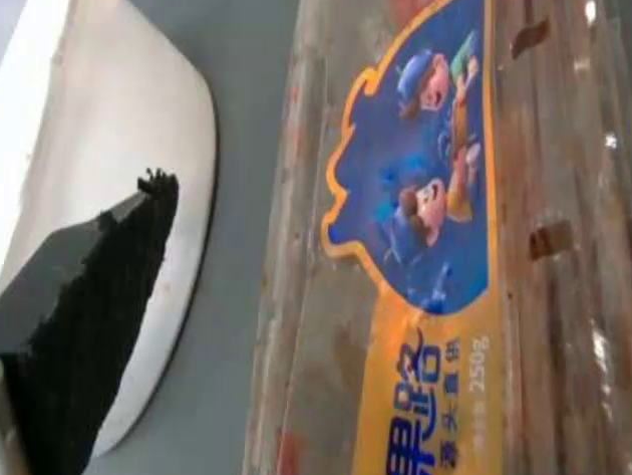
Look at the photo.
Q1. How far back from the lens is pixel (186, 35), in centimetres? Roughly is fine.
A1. ~34 centimetres

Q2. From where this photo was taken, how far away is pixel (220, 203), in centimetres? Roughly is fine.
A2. ~24 centimetres

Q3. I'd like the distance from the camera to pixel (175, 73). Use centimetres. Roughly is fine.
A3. ~25 centimetres

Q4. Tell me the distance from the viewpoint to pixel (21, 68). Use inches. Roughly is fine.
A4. ~13 inches

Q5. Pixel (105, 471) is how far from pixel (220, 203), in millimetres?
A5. ~123 millimetres

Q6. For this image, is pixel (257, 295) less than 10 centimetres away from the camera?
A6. No

